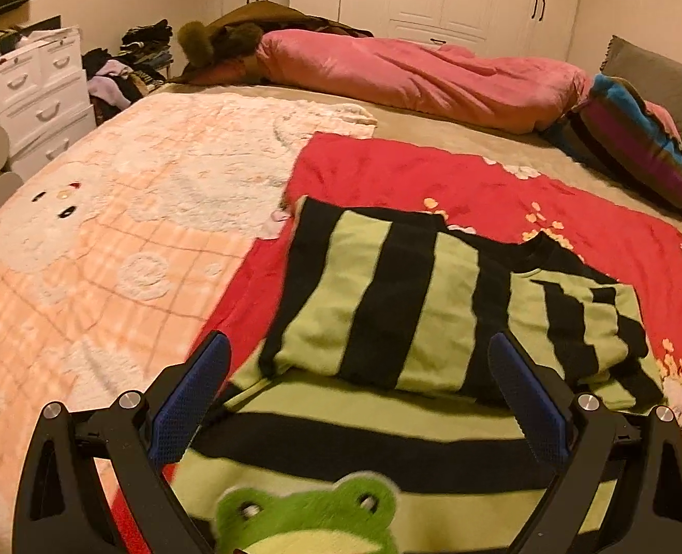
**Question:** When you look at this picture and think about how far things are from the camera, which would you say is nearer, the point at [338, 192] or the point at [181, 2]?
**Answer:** the point at [338, 192]

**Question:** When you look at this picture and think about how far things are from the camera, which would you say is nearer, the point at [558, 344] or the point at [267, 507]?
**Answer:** the point at [267, 507]

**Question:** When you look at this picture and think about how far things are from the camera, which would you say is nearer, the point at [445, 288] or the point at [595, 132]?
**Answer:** the point at [445, 288]

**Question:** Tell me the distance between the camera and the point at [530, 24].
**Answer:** 1616 millimeters

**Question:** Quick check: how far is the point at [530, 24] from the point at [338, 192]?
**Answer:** 2754 millimeters

